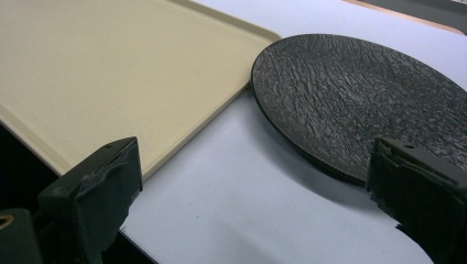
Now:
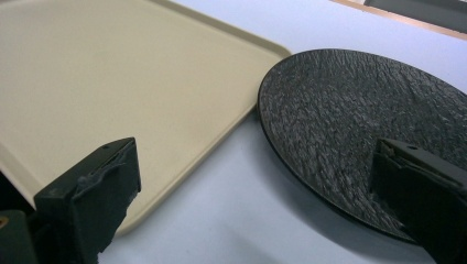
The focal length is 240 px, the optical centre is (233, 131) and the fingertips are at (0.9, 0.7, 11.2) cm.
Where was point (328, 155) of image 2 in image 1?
[315, 124]
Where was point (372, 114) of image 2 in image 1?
[356, 91]
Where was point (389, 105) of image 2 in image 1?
[372, 83]
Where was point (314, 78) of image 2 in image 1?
[303, 60]
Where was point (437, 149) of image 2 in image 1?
[414, 119]
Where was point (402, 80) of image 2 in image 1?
[384, 62]
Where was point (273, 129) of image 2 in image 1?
[266, 100]
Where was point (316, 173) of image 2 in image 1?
[304, 136]
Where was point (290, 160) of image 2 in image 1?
[282, 126]
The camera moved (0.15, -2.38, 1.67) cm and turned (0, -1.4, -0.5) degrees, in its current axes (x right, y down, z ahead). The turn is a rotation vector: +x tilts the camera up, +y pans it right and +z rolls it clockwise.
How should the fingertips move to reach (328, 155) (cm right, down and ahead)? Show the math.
Same point in image 1: (315, 124)
Lens distortion: small
With the camera's turn undone = (315, 124) rotated by (0, 1.4, 0.5) degrees = (322, 125)
Shift in y = 125 − 155 = -30 px
Pixels from centre = 125 − 131 = -6 px
Depth = (focal length × move down − pixels from centre × move ahead) ÷ shift = (240 × (-2.38) − (-6) × 1.67) ÷ (-30) = (-571.2 − (-10.02)) ÷ (-30) = -561.18 ÷ (-30) = 18.7 cm
Right of the camera = (x − centre x) × depth ÷ focal length = (328 − 233) × 18.7 ÷ 240 = 7.4 cm
Down from the camera = (y − centre y) × depth ÷ focal length = (155 − 131) × 18.7 ÷ 240 = 1.9 cm
From the fingertips = (right, down, depth) − fingertips = (7.4, 1.9, 18.7) − (0.9, 0.7, 11.2) = (6.5, 1.2, 7.5) cm
Would closing now pinch that exact spot? no
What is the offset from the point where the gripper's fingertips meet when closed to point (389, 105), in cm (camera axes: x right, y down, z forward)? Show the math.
Same point in image 1: (372, 83)
Lens distortion: small
With the camera's turn undone = (372, 83) rotated by (0, 1.4, 0.5) degrees = (380, 84)
Shift in y = 84 − 105 = -21 px
Pixels from centre = 84 − 131 = -47 px
Depth = (focal length × move down − pixels from centre × move ahead) ÷ shift = (240 × (-2.38) − (-47) × 1.67) ÷ (-21) = (-571.2 − (-78.49)) ÷ (-21) = -492.71 ÷ (-21) = 23.5 cm
Right of the camera ≈ 15.5 cm
Down from the camera ≈ -2.6 cm
From the fingertips = (right, down, depth) − fingertips = (15.5, -2.6, 23.5) − (0.9, 0.7, 11.2) = (14.6, -3.3, 12.3) cm
Would closing now pinch that exact spot? no
